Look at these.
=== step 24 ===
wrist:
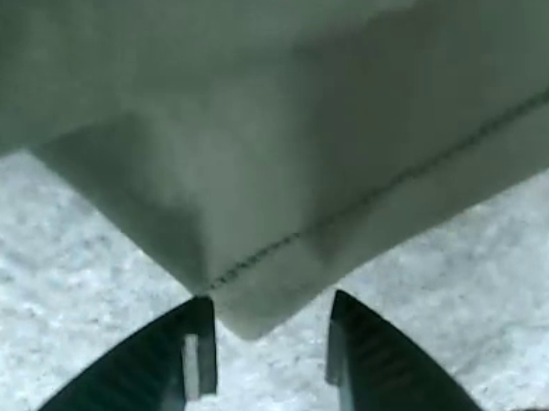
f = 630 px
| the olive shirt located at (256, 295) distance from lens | 14 cm |
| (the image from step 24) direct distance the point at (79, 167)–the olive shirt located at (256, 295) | 5 cm |
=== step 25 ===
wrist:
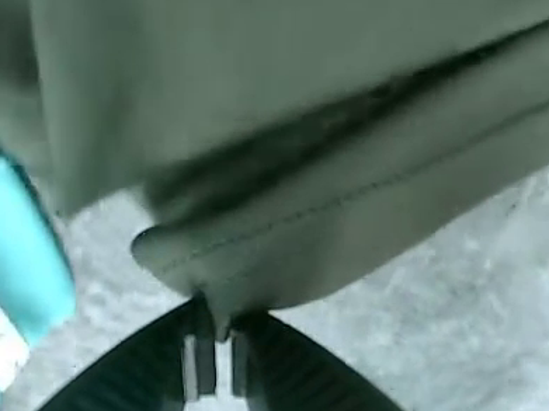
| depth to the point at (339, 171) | 13 cm |
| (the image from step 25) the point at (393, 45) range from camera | 12 cm |
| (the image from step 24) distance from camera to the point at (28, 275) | 12 cm |
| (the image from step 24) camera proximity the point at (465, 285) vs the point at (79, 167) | the point at (79, 167) |
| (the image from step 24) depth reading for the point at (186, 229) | 13 cm |
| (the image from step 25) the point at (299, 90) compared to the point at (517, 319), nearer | the point at (299, 90) |
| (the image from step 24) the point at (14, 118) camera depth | 9 cm |
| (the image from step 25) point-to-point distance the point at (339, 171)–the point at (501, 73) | 4 cm |
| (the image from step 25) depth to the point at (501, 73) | 13 cm |
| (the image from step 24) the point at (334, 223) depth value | 13 cm |
